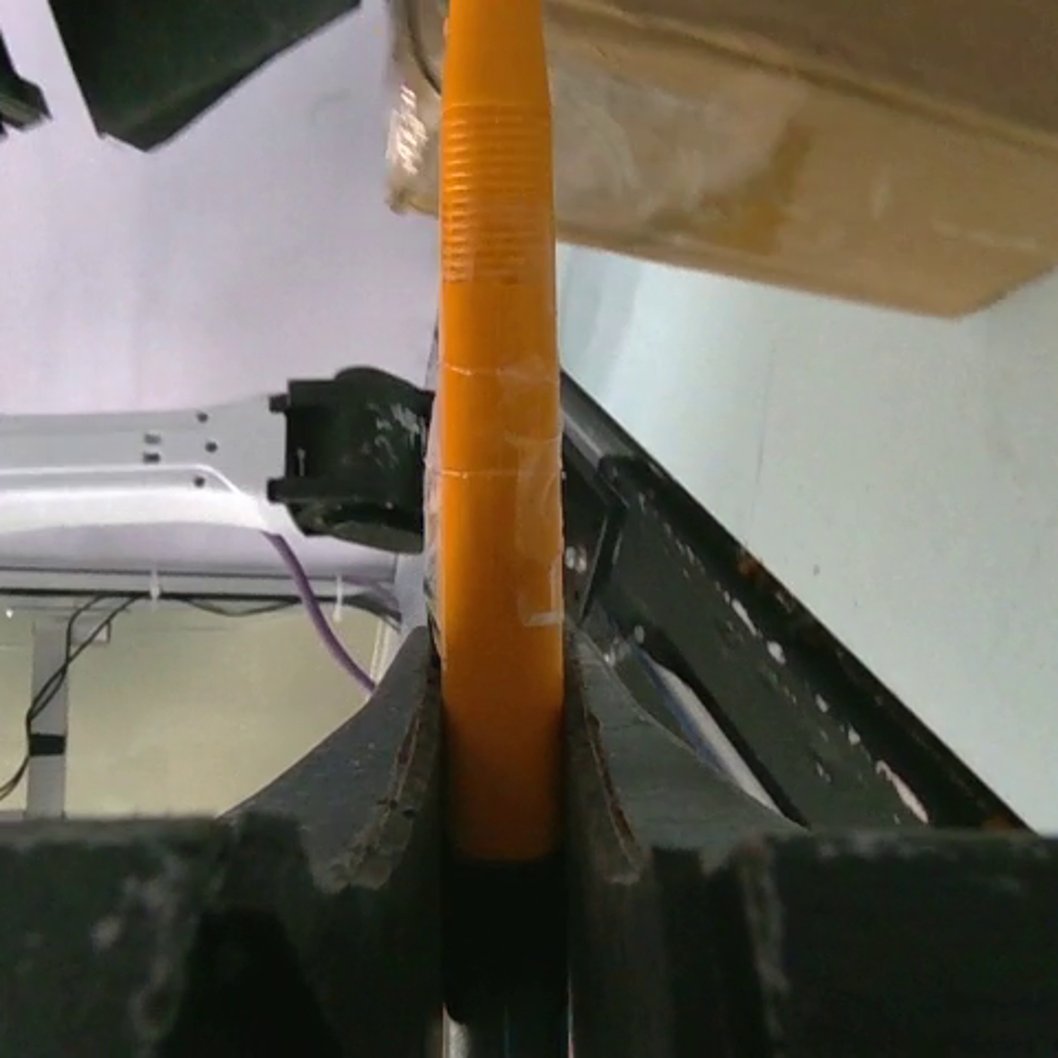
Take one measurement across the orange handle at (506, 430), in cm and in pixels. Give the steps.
True size: about 1.3 cm
Edge pixels: (439, 431), (561, 430)
Size in pixels = sqrt((561 - 439)^2 + (431 - 430)^2) = 122 px
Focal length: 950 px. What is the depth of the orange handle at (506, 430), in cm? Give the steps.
Distance from the camera = focal length * true size / size in pixels = 950 * 1.3 / 122 = 10.1 cm
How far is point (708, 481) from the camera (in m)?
0.40
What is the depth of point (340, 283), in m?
0.78
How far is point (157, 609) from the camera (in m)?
0.85
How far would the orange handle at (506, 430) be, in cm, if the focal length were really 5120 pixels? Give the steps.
Distance from the camera = focal length * true size / size in pixels = 5120 * 1.3 / 122 = 54.6 cm
